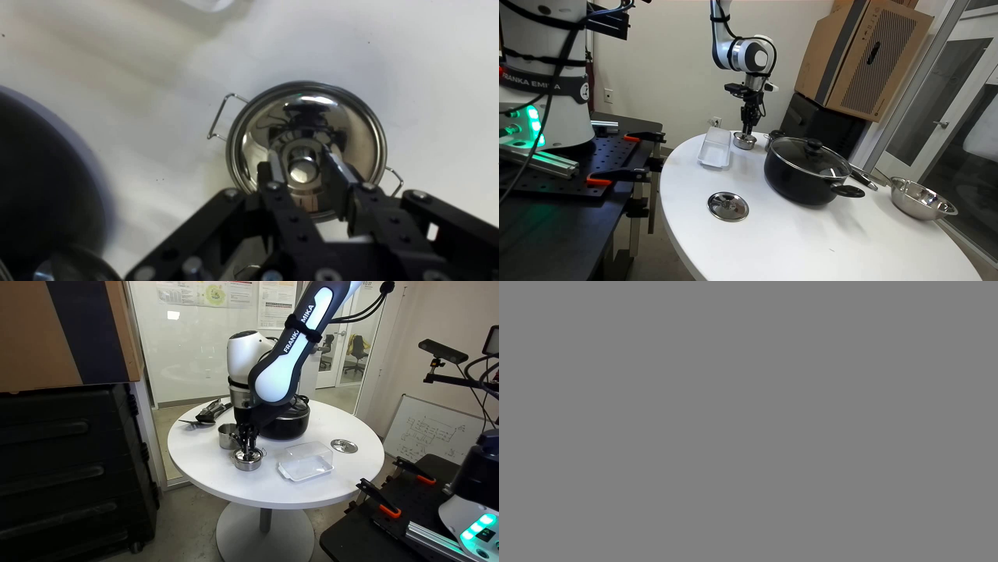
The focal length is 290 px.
[request] The knob seen at (303, 171) or the spot at pixel (80, 51), which one's closer?
[reply] knob seen at (303, 171)
[request] The shiny round lid seen at (354, 128) or the spot at pixel (337, 166), which one's closer?
[reply] spot at pixel (337, 166)
[request] The spot at pixel (37, 61) or the spot at pixel (480, 82), which one's closer?
[reply] spot at pixel (480, 82)
[request] The spot at pixel (218, 195) or the spot at pixel (458, 109), which one's closer?
[reply] spot at pixel (218, 195)
[request] Tell me the distance from the viewpoint to the spot at pixel (47, 18). (in mm) No need to be exact. Number only.
[reply] 209
[request] distance the shiny round lid seen at (354, 128) and the knob seen at (303, 171)
(in mm) No need to be exact. Number only.
[reply] 43
